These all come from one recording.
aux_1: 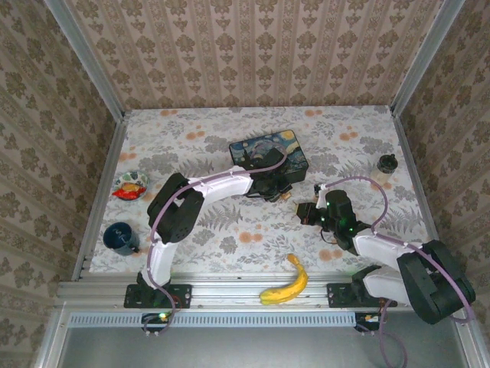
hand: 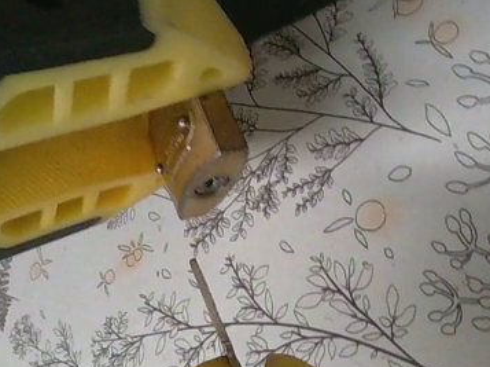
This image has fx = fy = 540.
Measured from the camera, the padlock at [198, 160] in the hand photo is 0.12 m away.
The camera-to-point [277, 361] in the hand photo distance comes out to 0.09 m.
